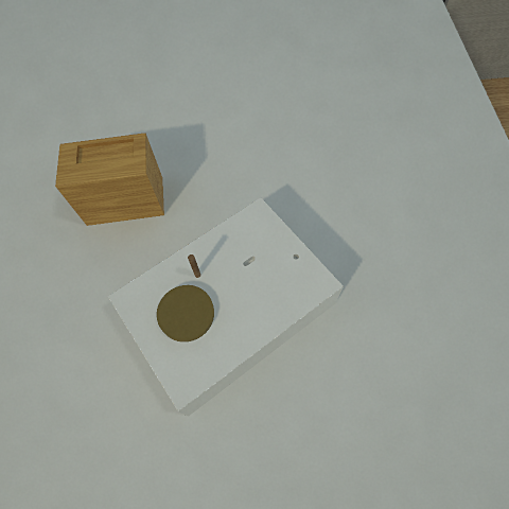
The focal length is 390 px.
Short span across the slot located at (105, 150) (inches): 0.8
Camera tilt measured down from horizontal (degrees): 64
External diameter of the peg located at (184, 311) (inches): 1.7
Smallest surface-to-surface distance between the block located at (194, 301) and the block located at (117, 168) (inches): 2.6
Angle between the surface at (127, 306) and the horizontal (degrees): 0
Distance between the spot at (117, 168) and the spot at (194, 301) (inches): 5.4
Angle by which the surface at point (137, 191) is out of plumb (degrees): 0
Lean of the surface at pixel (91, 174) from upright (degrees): 90
